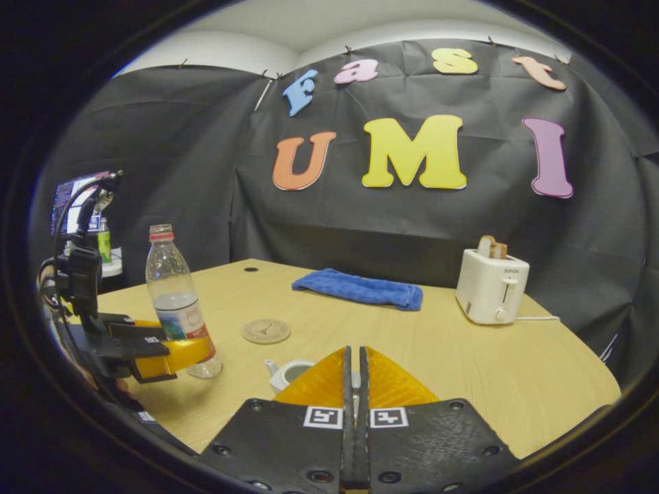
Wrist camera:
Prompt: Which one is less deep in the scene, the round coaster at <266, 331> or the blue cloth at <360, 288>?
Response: the round coaster

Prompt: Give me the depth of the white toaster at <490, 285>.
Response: ~346 mm

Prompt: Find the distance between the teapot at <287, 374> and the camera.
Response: ~178 mm

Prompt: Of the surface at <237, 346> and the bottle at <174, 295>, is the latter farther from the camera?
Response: no

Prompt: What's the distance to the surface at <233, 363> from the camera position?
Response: ~253 mm

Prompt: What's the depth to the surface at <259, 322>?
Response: ~386 mm

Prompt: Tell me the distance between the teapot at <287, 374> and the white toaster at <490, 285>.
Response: ~391 mm

